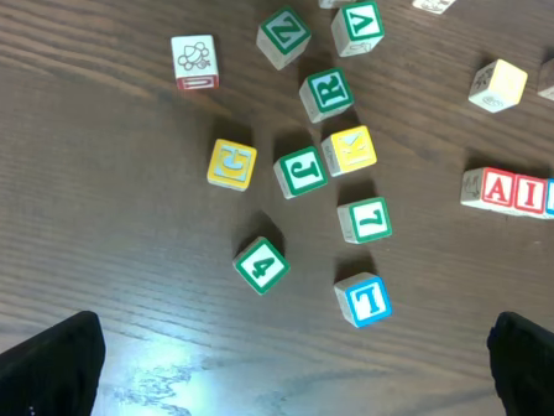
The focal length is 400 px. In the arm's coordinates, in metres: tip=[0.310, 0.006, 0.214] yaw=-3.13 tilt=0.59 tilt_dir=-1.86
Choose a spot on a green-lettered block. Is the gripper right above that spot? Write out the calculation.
Green-lettered block: at (261, 266)
Where the gripper would land: (238, 269)
Error right in the picture: about 0.016 m
Error up in the picture: about 0.002 m
Picture right, in the arm's axes = (cos(yaw), sin(yaw)) = (cos(-3.13), sin(-3.13)) = (-1.000, -0.012)
Picture up, in the arm's axes = (-sin(yaw), cos(yaw)) = (0.012, -1.000)
Move = error right * picture right + error up * picture up = 0.016 * (-1.000, -0.012) + 0.002 * (0.012, -1.000) = (-0.016, -0.002) m
New position = tip + move = (0.310, 0.006) + (-0.016, -0.002) = (0.294, 0.004) m
Length of the move = sqrt((-0.016)^2 + (-0.002)^2) = 0.016 m
Lined up (within 0.02 m)? 0.016 < 0.02, so yes
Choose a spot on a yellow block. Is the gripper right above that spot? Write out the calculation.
Yellow block: at (234, 156)
Where the gripper would land: (238, 269)
Error right in the picture: about -0.006 m
Error up in the picture: about 0.079 m
Picture right, in the arm's axes = (cos(yaw), sin(yaw)) = (cos(-3.13), sin(-3.13)) = (-1.000, -0.012)
Picture up, in the arm's axes = (-sin(yaw), cos(yaw)) = (0.012, -1.000)
Move = error right * picture right + error up * picture up = -0.006 * (-1.000, -0.012) + 0.079 * (0.012, -1.000) = (0.007, -0.079) m
New position = tip + move = (0.310, 0.006) + (0.007, -0.079) = (0.317, -0.073) m
Length of the move = sqrt(0.007^2 + (-0.079)^2) = 0.079 m
Lined up (within 0.02 m)? 0.079 >= 0.02, so no
